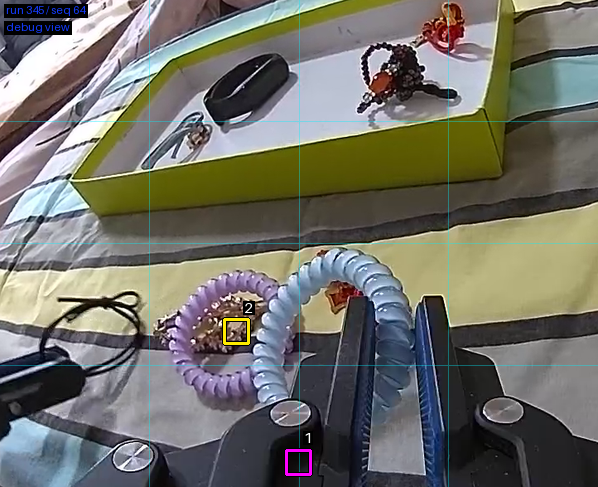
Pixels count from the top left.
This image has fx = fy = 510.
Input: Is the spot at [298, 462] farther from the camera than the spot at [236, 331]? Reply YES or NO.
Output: NO
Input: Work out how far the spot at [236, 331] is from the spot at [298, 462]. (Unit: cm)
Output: ~13.4 cm
